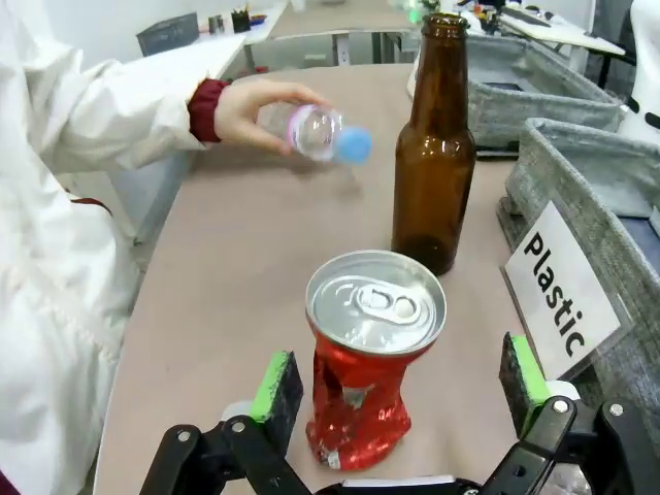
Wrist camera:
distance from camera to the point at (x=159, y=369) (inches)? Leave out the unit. 9.8
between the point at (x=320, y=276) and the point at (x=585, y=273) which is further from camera point at (x=585, y=273)
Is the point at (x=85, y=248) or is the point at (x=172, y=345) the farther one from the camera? point at (x=85, y=248)
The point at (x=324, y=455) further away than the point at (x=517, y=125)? nope
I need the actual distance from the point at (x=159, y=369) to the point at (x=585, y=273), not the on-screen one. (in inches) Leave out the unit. 11.8
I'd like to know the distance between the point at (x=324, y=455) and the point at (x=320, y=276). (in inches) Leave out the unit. 4.2
